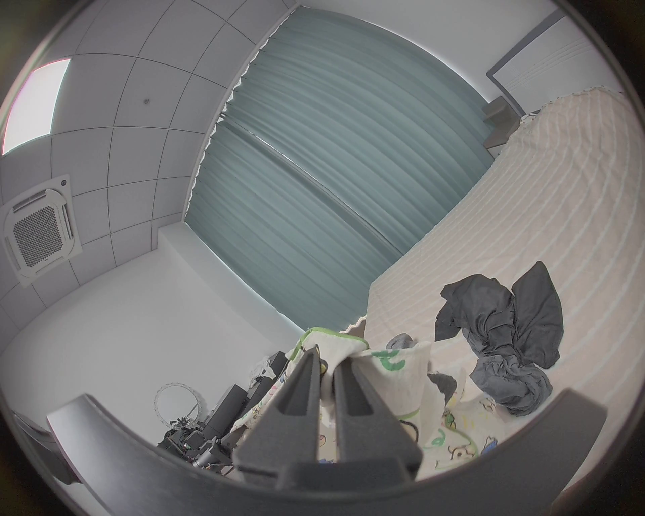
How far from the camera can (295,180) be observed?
1.630m

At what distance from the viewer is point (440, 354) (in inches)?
18.49

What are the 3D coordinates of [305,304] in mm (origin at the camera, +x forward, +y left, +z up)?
(2182, 213, -590)

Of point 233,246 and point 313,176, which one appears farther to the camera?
point 233,246

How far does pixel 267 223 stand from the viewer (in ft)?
6.255

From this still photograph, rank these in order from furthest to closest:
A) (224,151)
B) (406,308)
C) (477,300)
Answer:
1. (224,151)
2. (406,308)
3. (477,300)

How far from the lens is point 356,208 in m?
1.574

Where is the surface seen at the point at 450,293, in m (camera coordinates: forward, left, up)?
(0.546, -0.476, -0.132)

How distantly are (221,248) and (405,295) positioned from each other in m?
2.342

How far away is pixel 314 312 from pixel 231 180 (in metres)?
1.941

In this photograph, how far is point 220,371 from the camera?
162.5cm

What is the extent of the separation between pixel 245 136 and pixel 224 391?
2.851m

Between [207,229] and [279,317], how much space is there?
64.10 inches

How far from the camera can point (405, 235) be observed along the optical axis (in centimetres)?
153.4

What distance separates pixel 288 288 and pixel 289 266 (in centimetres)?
31.3

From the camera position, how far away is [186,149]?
5.056 ft

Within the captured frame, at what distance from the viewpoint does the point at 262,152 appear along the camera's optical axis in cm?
160.0

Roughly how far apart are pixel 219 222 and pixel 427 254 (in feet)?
7.763

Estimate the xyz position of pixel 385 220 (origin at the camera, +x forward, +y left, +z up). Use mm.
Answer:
(1539, -593, 347)

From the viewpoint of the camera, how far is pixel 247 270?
2247 mm

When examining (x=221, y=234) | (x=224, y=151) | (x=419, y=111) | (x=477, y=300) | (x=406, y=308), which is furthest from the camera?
(x=221, y=234)

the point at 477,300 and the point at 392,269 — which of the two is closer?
the point at 477,300

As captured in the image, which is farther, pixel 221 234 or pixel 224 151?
pixel 221 234
